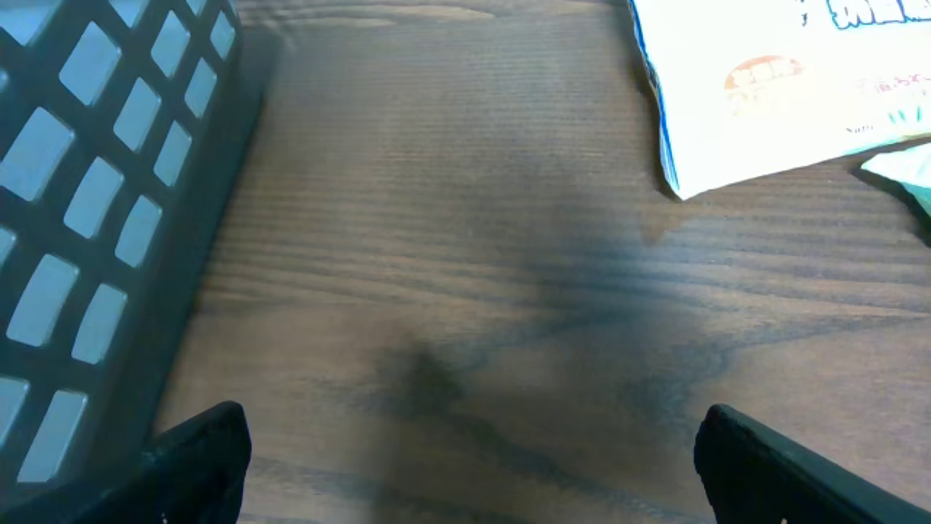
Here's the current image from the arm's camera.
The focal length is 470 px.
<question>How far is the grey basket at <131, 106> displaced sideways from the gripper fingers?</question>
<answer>Left by 11.6 centimetres</answer>
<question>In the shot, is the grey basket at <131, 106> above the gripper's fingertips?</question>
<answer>Yes</answer>
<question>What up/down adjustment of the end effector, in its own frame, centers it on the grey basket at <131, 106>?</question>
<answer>Up by 4.9 centimetres</answer>
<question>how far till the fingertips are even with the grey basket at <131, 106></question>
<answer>Approx. 9.8 centimetres</answer>
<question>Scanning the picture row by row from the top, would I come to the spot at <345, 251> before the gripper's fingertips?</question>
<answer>Yes</answer>
